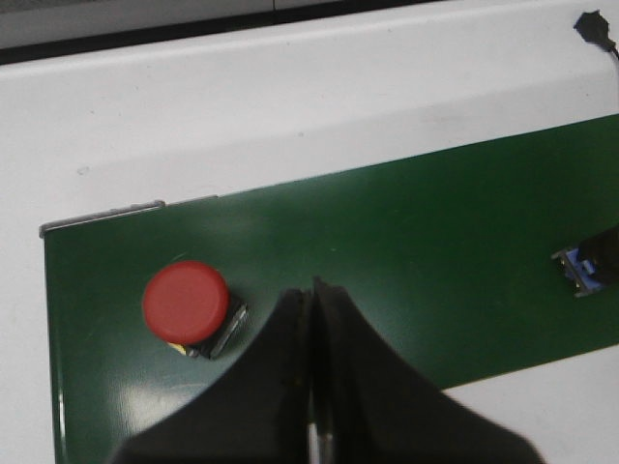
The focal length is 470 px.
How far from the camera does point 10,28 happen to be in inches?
15.66

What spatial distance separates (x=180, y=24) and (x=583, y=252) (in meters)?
0.37

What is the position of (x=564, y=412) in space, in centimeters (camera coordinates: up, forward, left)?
(-14.3, 33.8, -17.9)

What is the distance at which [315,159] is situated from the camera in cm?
39.7

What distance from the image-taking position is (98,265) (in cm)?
29.4

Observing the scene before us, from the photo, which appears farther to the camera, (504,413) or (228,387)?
(504,413)

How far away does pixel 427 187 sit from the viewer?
0.32 metres

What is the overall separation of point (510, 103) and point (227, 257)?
0.29 metres

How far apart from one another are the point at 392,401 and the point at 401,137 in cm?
35.8

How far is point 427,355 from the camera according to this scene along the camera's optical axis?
0.920ft

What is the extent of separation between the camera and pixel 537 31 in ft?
1.47

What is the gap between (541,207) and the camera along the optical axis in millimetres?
313

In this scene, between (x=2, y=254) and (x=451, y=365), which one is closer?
(x=451, y=365)

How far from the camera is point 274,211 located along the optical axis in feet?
1.01

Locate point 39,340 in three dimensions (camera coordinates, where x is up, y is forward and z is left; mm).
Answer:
(-94, 345, 195)

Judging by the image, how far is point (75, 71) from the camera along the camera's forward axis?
0.42m

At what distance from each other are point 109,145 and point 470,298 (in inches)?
11.99

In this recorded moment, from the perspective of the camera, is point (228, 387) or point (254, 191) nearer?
point (228, 387)

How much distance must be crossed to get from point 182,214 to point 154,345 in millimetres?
82

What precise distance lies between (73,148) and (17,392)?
0.19 m

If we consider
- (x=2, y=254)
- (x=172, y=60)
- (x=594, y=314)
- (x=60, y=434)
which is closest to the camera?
(x=60, y=434)

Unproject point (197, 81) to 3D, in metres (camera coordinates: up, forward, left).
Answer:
(0.114, 0.421, 0.100)

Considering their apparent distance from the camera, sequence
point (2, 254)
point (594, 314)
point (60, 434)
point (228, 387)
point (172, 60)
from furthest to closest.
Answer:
point (172, 60) → point (2, 254) → point (594, 314) → point (60, 434) → point (228, 387)
